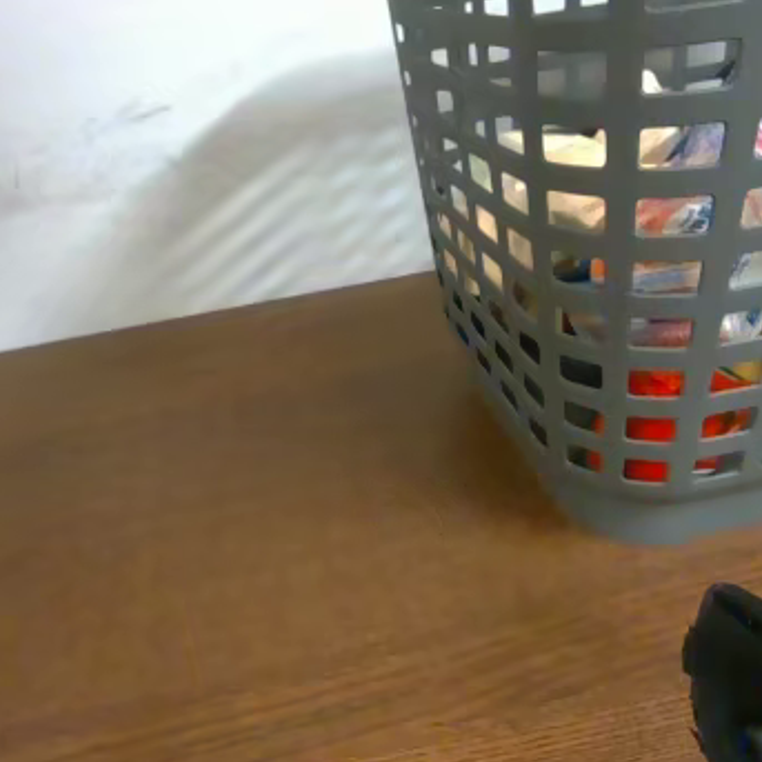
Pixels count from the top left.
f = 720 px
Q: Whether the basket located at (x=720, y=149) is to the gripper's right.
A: yes
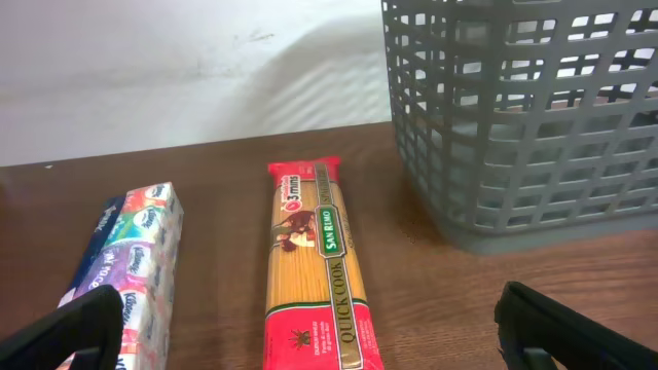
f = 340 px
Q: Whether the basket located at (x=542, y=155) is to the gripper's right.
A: yes
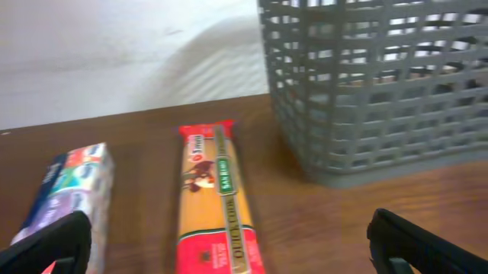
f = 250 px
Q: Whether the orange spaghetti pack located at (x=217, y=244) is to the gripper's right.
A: no
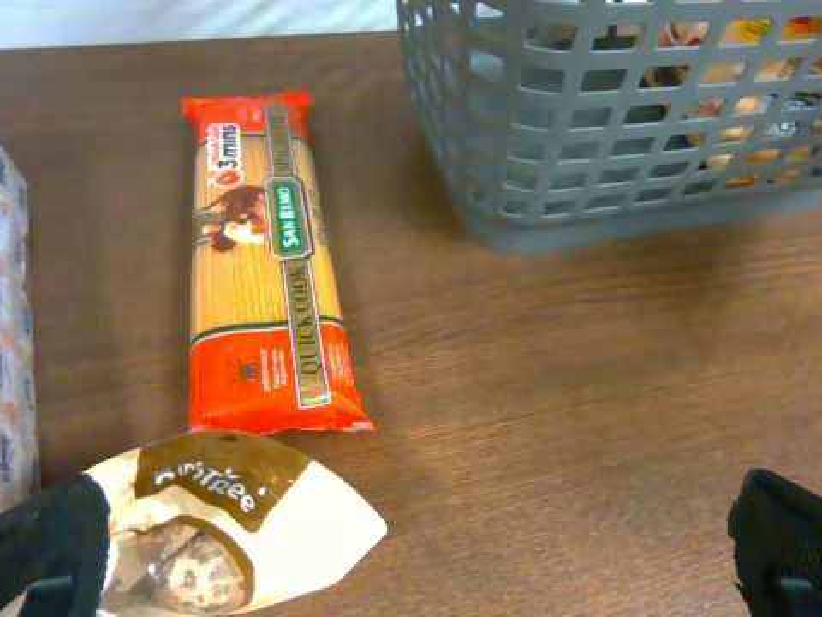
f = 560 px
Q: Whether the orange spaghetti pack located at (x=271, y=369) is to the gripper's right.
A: no
